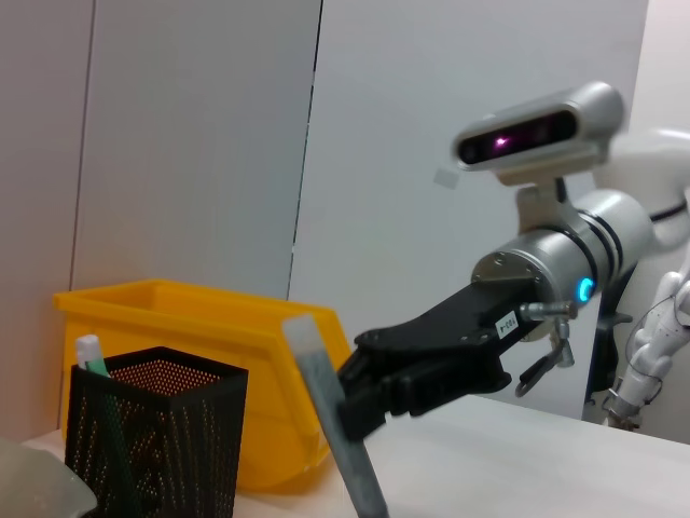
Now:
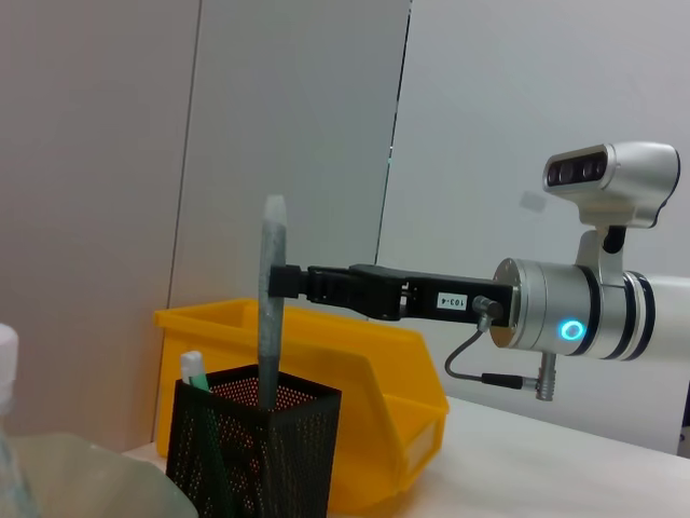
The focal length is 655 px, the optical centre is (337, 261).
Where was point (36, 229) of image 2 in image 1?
out of view
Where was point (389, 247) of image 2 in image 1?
[307, 224]
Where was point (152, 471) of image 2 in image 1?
[49, 460]
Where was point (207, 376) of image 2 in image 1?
[105, 360]
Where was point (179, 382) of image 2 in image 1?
[75, 367]
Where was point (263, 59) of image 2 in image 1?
[168, 30]
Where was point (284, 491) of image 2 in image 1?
[188, 473]
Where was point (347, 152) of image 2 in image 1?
[261, 128]
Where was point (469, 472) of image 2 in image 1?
[382, 443]
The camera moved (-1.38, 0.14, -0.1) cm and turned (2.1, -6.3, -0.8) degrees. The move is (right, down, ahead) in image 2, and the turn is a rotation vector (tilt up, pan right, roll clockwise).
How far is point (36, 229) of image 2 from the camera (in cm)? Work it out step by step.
Match in image 1: out of view, so can't triangulate
Depth: about 44.0 cm
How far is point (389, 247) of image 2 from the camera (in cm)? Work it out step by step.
Match in image 1: (307, 224)
Lens distortion: small
Without the rotation = (307, 224) rotated by (-2.1, 6.3, 0.8) degrees = (379, 248)
Shift in x = 379 - 389 = -10 px
Pixels from centre = 379 - 337 = 42 px
Depth = (focal length * move right - pixels from centre * move ahead) / shift = (655 * (-1.38) - 42 * (-0.1)) / (-10) = (-903.9 - (-4.2)) / (-10) = -899.7 / (-10) = 90.0 cm
